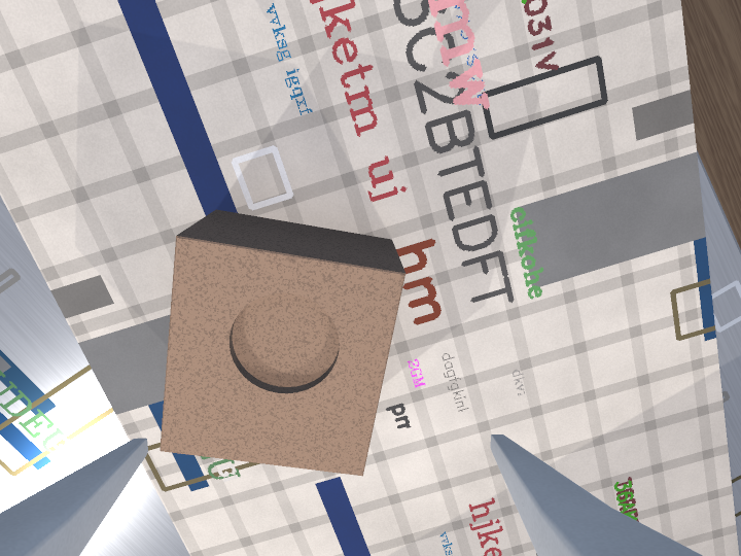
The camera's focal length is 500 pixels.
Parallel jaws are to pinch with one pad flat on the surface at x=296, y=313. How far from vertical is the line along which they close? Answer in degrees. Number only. 0
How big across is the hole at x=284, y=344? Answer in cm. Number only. 4
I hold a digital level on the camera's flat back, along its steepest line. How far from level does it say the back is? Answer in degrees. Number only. 17
